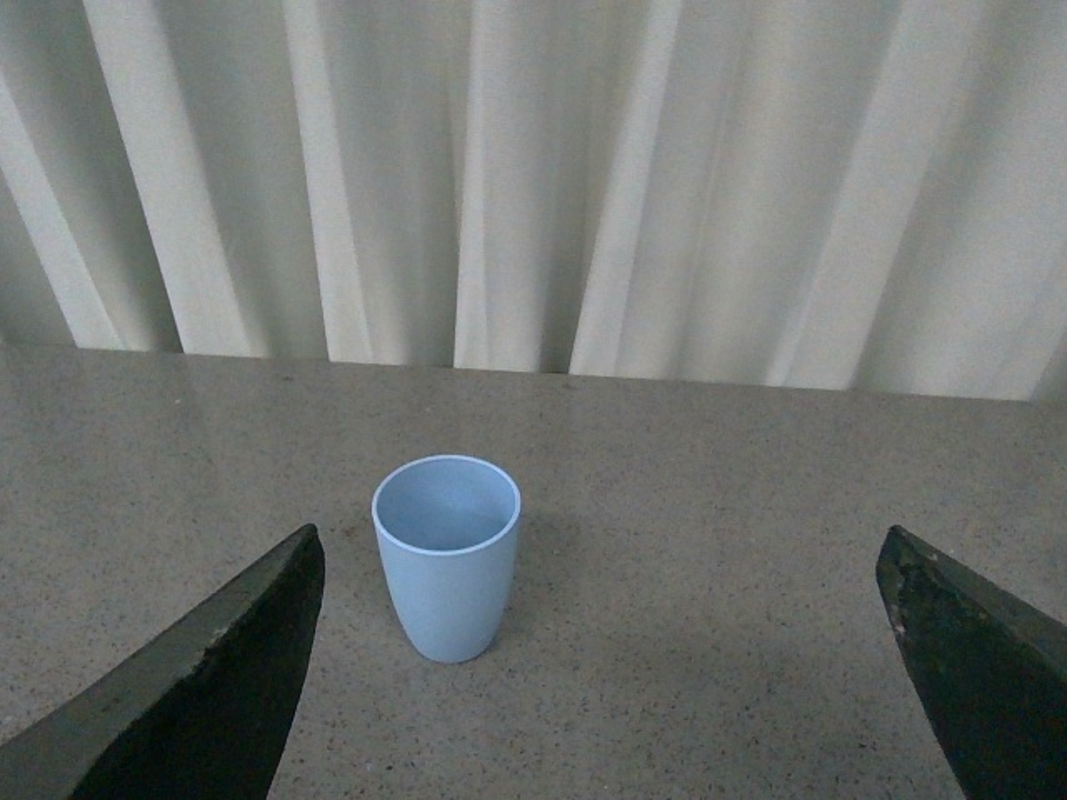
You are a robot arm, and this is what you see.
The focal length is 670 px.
Not the length, the width: how wide is the blue cup, in cm?
6.8 cm or so.
Compute the depth of the blue cup in camera coordinates. [cm]
Its depth is about 40.0 cm.
The blue cup — how long is it, in cm?
About 11.8 cm, I think.
